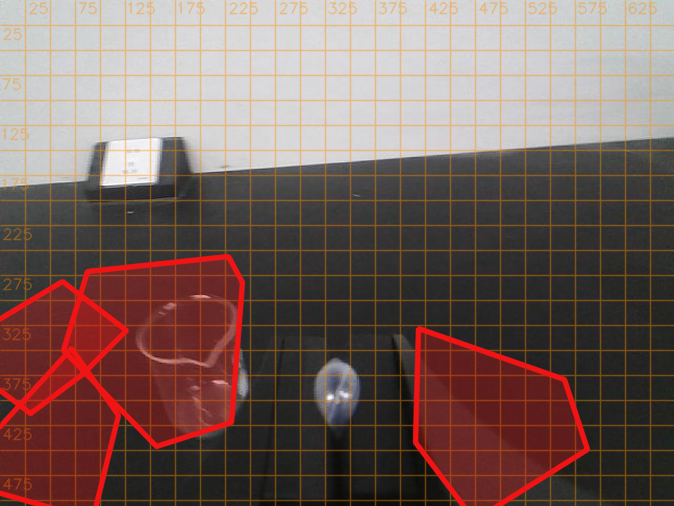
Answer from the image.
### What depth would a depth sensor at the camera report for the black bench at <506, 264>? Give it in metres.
0.603 m

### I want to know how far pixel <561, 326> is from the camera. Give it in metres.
0.510 m

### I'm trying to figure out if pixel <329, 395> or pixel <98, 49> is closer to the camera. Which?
pixel <329, 395>

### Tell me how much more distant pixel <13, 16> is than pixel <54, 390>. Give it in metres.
0.271 m

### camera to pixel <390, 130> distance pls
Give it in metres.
0.864 m

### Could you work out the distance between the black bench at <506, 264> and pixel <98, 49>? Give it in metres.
0.663 m

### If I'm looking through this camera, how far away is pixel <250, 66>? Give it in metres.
0.808 m

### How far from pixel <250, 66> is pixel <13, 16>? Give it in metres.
0.346 m

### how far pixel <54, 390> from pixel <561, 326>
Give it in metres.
0.487 m

